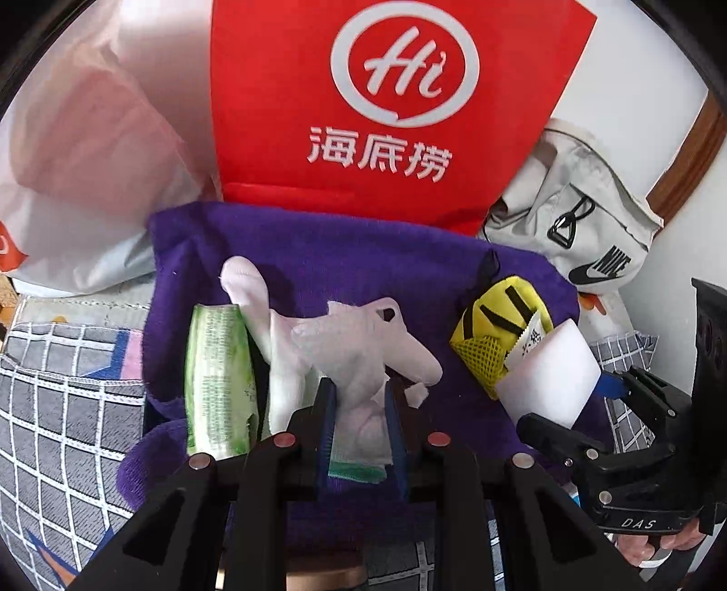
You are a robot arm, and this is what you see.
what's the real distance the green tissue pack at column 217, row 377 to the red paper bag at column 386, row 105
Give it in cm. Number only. 17.1
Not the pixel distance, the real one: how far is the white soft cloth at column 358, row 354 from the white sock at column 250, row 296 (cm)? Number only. 6.9
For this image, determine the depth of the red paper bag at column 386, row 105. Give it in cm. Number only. 13.1
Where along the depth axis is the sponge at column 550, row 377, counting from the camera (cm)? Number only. 13.5
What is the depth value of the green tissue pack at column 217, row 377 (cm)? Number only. 10.7
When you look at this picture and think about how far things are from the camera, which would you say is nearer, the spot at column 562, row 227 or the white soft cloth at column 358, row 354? white soft cloth at column 358, row 354
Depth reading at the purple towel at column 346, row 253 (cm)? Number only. 20.8
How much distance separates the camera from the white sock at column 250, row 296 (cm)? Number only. 14.6
